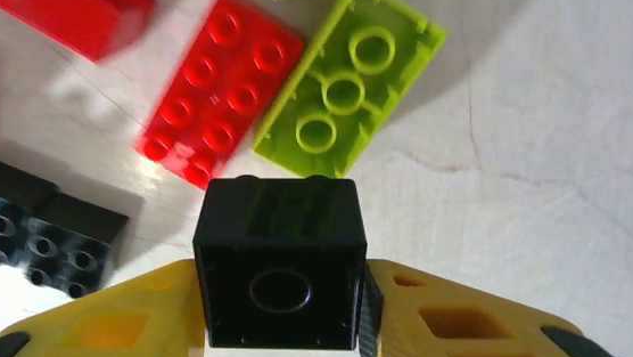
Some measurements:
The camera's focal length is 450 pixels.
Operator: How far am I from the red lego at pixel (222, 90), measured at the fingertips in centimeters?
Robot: 7.0
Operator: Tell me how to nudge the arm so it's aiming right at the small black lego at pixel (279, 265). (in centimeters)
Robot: 0.1 left, 1.4 up
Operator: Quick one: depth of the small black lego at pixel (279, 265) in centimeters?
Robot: 8.0
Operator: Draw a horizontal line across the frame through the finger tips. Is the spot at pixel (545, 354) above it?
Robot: no
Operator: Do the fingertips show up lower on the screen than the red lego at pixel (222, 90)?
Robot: yes
